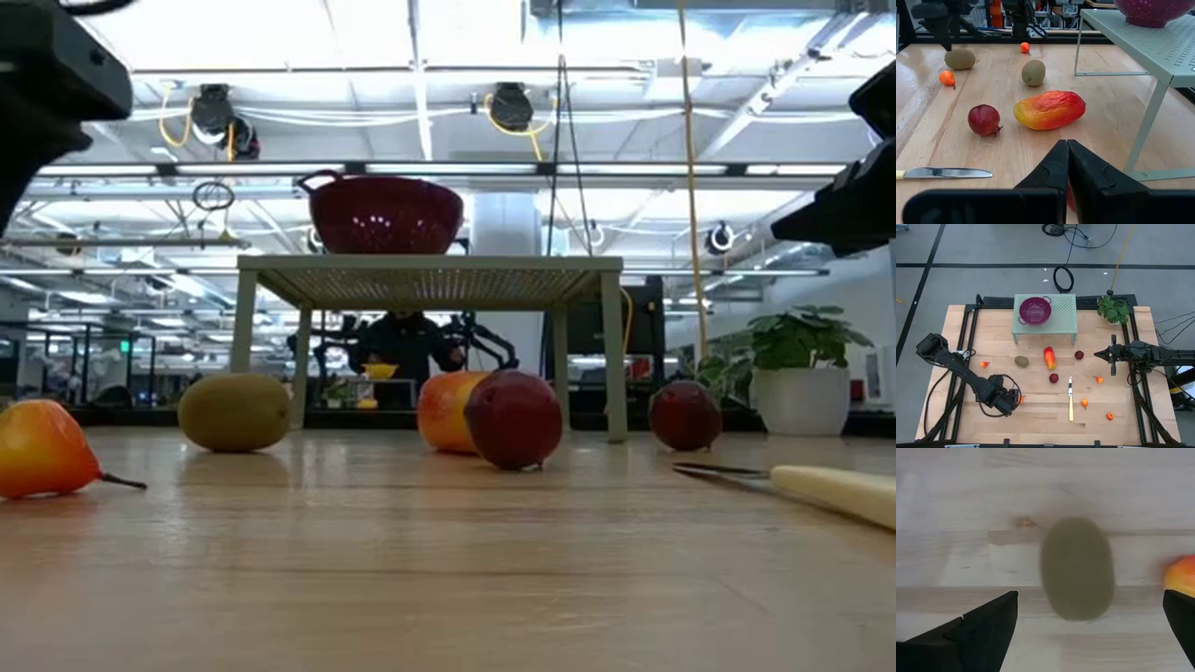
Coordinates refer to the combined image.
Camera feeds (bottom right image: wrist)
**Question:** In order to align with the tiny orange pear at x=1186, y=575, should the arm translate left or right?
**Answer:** right

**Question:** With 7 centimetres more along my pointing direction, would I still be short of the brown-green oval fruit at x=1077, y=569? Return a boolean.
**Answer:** false

